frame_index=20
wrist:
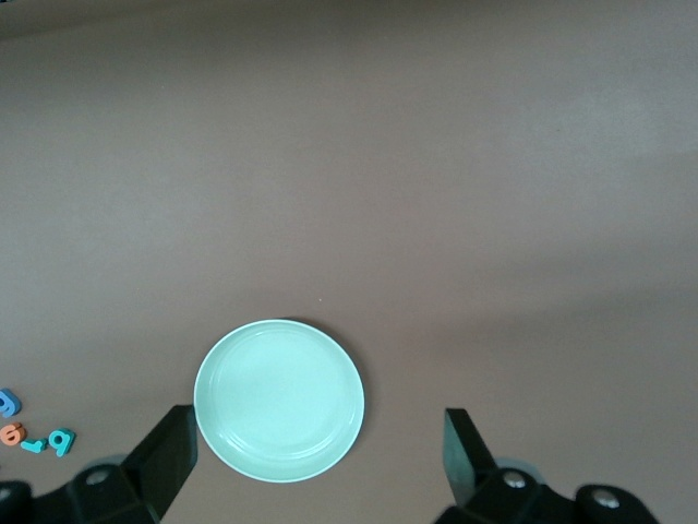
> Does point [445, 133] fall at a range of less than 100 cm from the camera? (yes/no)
Yes.
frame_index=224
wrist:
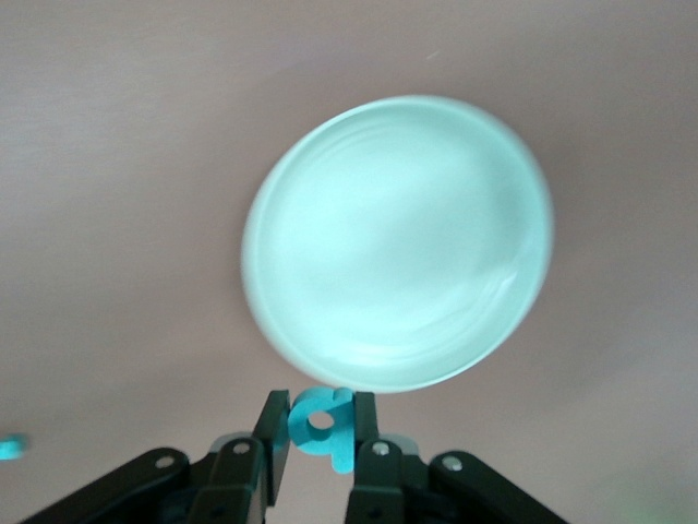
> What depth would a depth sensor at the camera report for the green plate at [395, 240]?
29.0 cm.
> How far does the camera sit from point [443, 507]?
10.4 cm.
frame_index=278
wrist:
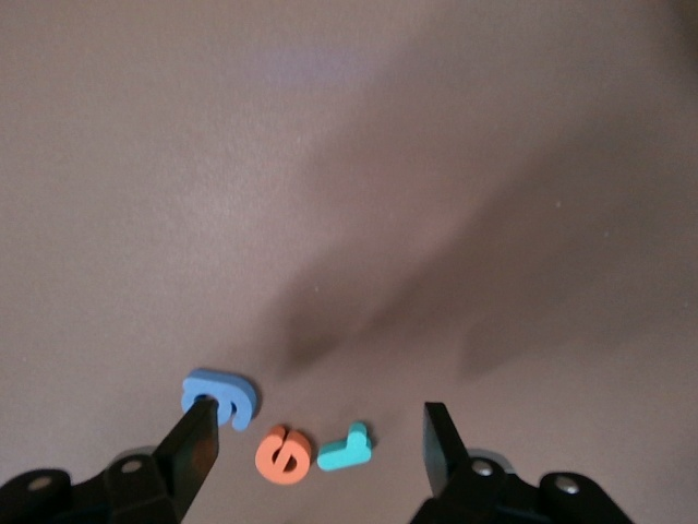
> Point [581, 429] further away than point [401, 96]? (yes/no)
Yes.
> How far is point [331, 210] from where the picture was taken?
17.3 cm.
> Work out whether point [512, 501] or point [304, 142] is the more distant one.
Point [304, 142].
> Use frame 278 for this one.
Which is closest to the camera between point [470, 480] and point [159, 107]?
Point [470, 480].
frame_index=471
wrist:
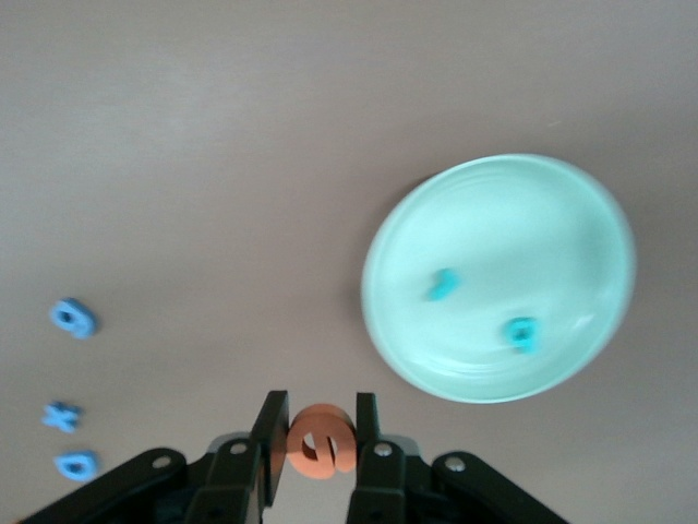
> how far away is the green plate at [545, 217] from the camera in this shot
32.1 cm.
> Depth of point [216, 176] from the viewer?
31.8 cm.
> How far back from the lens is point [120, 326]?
35.8 cm.
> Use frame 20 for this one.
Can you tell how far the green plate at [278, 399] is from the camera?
51.1 cm.
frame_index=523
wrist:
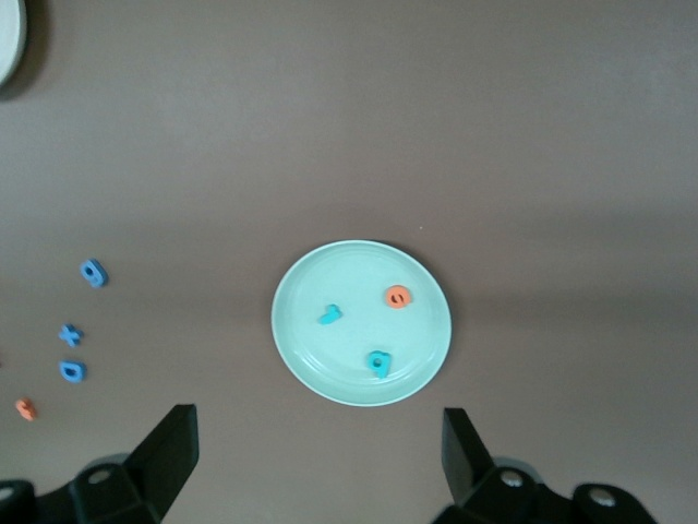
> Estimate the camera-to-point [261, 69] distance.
43.3 cm.
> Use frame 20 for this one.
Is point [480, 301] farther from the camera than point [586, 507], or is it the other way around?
Point [480, 301].
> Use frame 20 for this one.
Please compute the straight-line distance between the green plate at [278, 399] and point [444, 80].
41.7 cm.
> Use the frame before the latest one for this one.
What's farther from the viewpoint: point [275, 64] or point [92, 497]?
Point [275, 64].
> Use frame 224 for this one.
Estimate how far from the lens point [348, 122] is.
24.5 cm.
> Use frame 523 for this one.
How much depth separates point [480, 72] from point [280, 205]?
6.9 cm.
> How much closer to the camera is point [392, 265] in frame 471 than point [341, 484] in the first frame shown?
19.4 cm.
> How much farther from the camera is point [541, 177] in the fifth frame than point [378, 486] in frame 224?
31.8 cm.
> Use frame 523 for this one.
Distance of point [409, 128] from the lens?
42.4 cm.
